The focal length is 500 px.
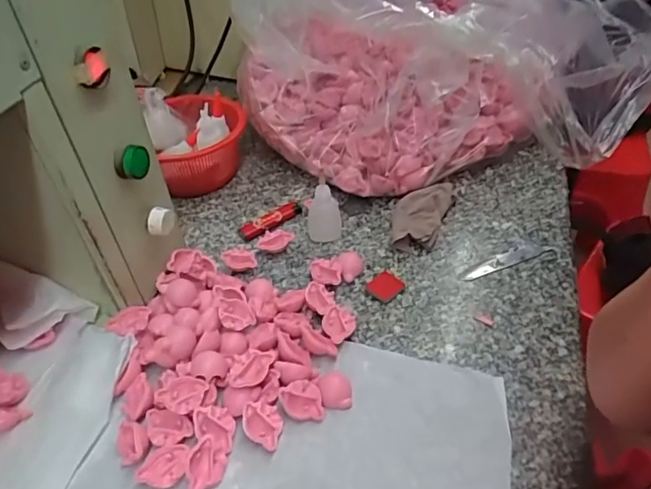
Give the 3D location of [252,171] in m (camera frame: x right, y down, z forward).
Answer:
(-0.094, -0.094, 0.646)

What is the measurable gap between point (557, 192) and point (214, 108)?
427 mm

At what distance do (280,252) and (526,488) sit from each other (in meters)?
0.304

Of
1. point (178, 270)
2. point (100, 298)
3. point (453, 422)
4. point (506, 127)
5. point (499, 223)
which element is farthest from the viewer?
point (506, 127)

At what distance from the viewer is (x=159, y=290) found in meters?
0.469

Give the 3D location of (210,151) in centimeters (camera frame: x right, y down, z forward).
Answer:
(-12.7, -10.3, 55.6)

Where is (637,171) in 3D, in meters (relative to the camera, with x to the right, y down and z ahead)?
(0.644, -0.152, 1.037)

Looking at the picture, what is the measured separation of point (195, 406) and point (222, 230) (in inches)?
9.09

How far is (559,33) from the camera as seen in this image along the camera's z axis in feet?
2.068

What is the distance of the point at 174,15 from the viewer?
76.2cm

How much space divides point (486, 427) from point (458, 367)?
5.4cm

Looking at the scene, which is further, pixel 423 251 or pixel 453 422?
pixel 423 251

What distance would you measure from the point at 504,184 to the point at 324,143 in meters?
0.221

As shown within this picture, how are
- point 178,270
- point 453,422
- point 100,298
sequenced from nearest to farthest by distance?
point 453,422 → point 100,298 → point 178,270

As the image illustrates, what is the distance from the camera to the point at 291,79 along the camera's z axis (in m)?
0.591

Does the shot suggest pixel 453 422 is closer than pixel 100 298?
Yes

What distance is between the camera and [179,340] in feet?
1.362

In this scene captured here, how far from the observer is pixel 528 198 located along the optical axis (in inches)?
22.72

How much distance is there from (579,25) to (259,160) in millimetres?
443

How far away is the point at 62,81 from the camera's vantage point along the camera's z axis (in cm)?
33.4

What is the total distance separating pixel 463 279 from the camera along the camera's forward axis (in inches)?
19.26

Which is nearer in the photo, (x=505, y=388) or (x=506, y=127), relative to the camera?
(x=505, y=388)

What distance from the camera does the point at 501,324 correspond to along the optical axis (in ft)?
1.469
